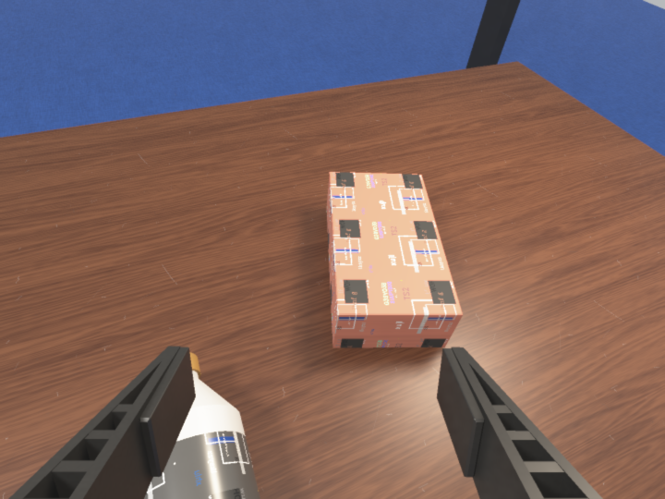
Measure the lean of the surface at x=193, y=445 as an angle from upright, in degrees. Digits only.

79

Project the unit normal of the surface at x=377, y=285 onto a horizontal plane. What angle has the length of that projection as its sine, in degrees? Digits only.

0

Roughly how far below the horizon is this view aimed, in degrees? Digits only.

48

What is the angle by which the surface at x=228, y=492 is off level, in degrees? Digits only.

35

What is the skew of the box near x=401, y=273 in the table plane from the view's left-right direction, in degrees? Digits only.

88

